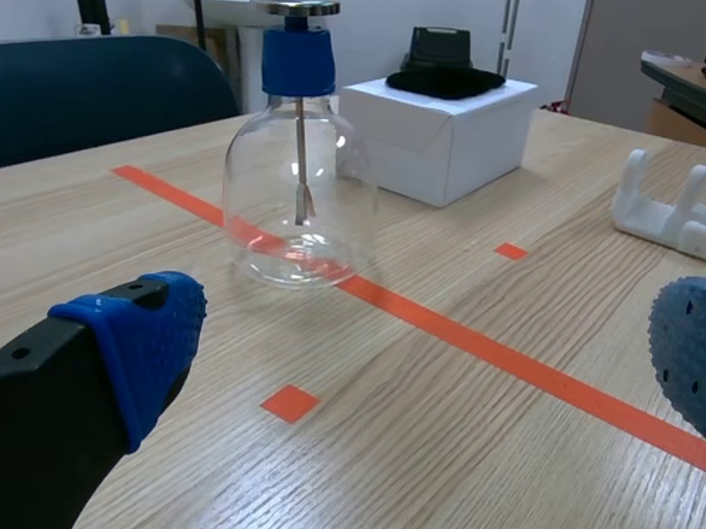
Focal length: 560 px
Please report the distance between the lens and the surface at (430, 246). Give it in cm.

40.4 centimetres

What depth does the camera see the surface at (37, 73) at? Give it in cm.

60.2 centimetres

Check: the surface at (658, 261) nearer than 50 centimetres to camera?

yes

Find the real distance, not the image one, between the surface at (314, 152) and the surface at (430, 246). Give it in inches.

5.1 inches

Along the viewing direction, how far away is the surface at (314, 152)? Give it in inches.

12.3 inches

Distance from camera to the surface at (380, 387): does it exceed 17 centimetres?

yes

